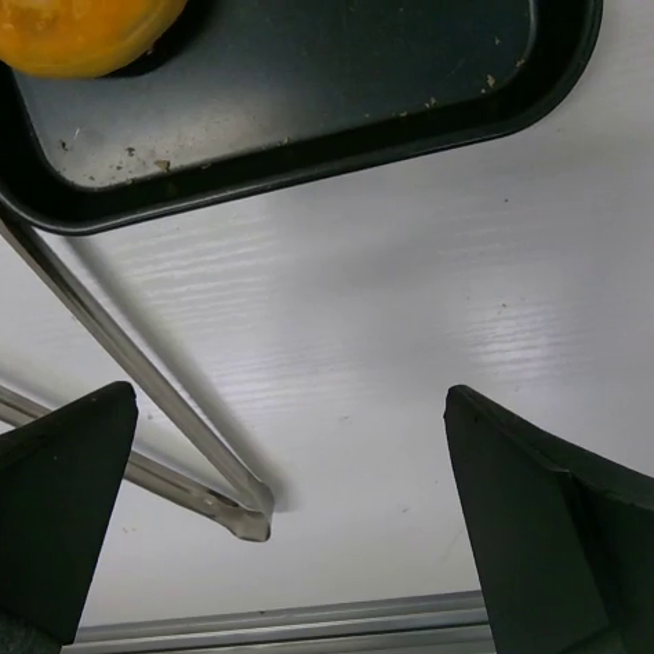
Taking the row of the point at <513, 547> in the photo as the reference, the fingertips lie above it.
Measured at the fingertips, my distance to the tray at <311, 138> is 121 millimetres.
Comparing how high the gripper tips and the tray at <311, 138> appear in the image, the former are lower.
